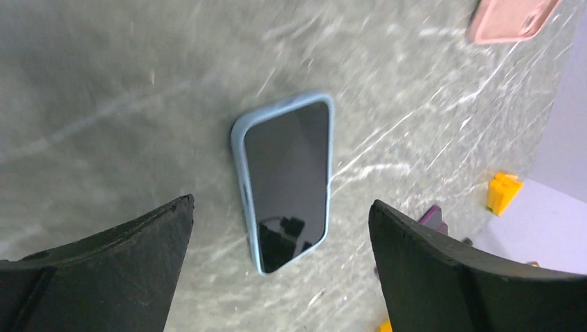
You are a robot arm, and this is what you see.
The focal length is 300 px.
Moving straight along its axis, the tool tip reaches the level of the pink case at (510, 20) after 249 mm.
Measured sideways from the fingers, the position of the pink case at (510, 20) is 241 mm right.
